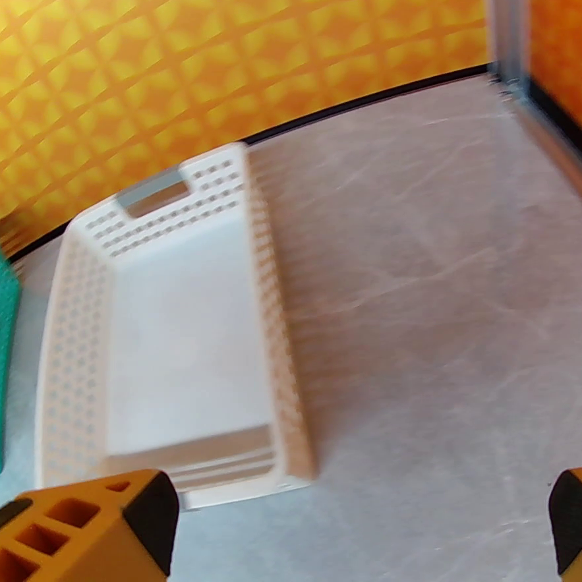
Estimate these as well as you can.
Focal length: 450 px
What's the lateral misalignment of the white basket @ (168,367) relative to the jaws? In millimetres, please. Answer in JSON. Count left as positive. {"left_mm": 162}
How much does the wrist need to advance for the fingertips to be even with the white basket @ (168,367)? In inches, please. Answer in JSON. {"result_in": 8.5}
